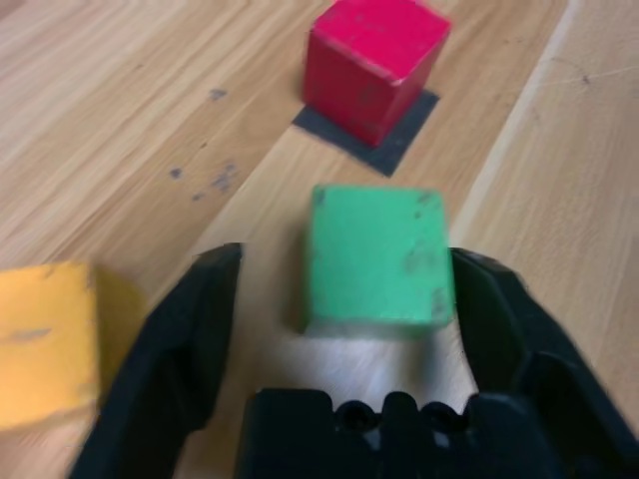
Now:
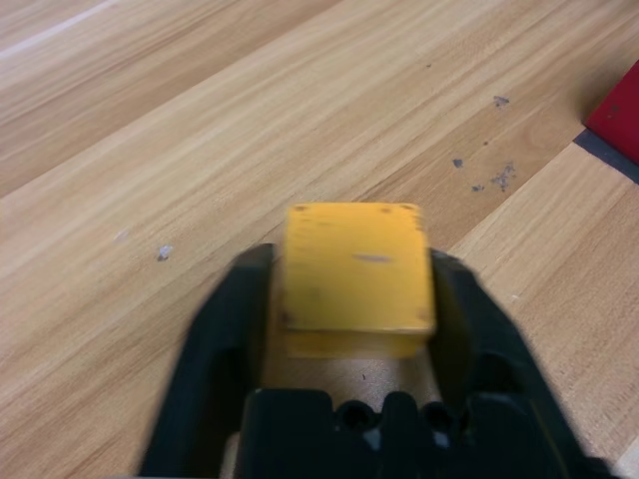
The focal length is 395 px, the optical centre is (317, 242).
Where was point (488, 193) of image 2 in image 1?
[210, 198]
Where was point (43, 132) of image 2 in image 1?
out of view
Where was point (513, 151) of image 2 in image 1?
[233, 146]
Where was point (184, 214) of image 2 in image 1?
out of view
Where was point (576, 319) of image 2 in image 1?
hidden
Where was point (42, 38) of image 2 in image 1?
out of view
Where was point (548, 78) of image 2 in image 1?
[265, 59]
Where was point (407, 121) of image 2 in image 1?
[119, 136]
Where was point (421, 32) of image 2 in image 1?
[129, 27]
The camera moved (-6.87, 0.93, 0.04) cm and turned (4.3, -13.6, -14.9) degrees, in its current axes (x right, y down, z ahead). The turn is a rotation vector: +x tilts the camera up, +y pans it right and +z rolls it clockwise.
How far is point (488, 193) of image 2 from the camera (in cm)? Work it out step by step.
In image 1: (210, 198)
Lens distortion: small
Corrected for the turn = (210, 198) rotated by (-4.3, 13.6, 14.9) degrees = (316, 215)
Parallax in x = 316 - 488 = -172 px
Pixels from centre = 316 - 317 = -1 px
Depth = (focal length · move right - pixels from centre · move ahead) / parallax = (395 · (-6.87) - (-1) · 0.04) / (-172) = (-2713.65 - (-0.04)) / (-172) = -2713.61 / (-172) = 15.8 cm
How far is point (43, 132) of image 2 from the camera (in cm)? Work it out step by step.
In image 1: out of view, so can't triangulate
Depth by eye ≈ 18.0 cm
